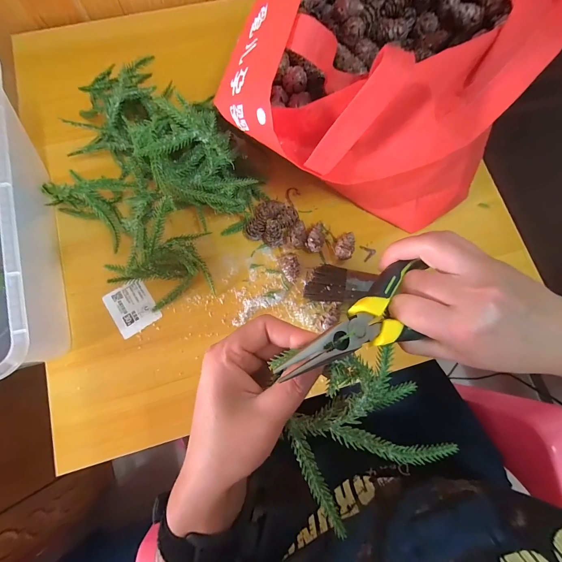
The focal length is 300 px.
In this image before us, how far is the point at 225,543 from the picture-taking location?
19.5cm

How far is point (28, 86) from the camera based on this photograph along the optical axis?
414 millimetres

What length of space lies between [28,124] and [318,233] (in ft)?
1.33

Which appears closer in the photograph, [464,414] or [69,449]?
[69,449]

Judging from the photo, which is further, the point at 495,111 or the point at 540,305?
the point at 495,111

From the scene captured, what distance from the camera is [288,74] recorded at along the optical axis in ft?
0.97

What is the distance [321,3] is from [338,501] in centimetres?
51.3

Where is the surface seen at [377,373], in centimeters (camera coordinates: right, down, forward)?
(6.1, 5.9, 19.1)

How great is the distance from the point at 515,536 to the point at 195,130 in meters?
0.39

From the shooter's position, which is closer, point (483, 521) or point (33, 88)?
point (483, 521)

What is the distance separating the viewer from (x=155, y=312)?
0.35 m

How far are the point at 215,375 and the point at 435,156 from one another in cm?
25.6

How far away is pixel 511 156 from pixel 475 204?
1.231ft

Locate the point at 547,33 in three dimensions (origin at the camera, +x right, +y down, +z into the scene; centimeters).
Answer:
(24.5, -22.8, 27.7)

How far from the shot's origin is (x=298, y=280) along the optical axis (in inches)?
14.36

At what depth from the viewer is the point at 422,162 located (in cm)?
26.8

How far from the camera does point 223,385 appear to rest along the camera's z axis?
17.4 cm

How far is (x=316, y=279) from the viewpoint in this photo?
0.34 metres

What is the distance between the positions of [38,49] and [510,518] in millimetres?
712

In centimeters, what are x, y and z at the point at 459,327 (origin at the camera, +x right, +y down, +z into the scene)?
(10.3, 2.7, 17.4)

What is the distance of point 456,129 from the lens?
274 mm

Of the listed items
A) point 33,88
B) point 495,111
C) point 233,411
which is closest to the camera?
point 233,411

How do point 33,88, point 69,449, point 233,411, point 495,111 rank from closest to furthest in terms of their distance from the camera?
point 233,411, point 495,111, point 69,449, point 33,88
